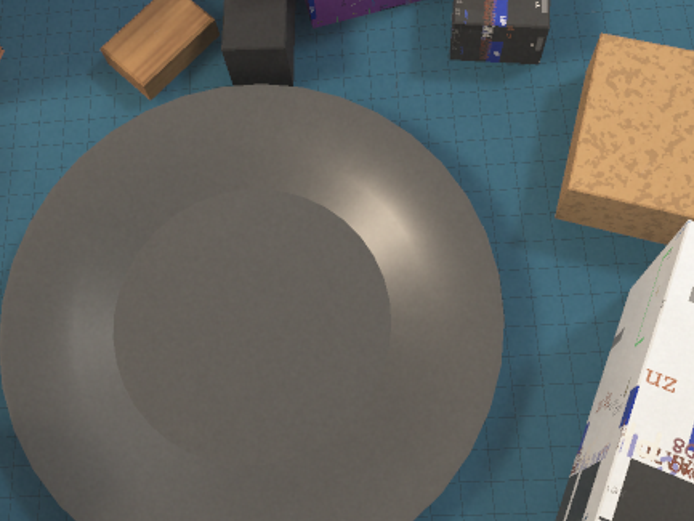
Depth estimate for the plate at pixel (250, 334), please. Use centimetres.

approximately 44.4 centimeters

Depth estimate for the point at (621, 172), please. Use centimetres.

approximately 42.2 centimeters

Depth estimate for the point at (478, 457), please. Use centimetres.

approximately 42.8 centimeters

Depth estimate for the point at (71, 183), please. Use centimetres.

approximately 45.2 centimeters

Depth estimate for the point at (311, 292), please. Use centimetres.

approximately 44.8 centimeters

